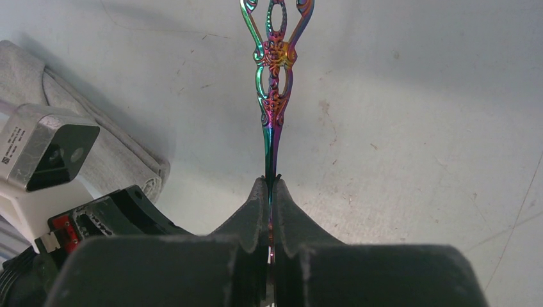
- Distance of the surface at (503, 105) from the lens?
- About 8.2 in
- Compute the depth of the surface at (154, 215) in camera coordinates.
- About 7.3 in
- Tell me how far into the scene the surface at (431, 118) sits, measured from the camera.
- About 8.9 in
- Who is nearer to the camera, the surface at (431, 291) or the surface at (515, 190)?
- The surface at (431, 291)
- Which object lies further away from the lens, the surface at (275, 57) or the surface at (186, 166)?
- The surface at (186, 166)
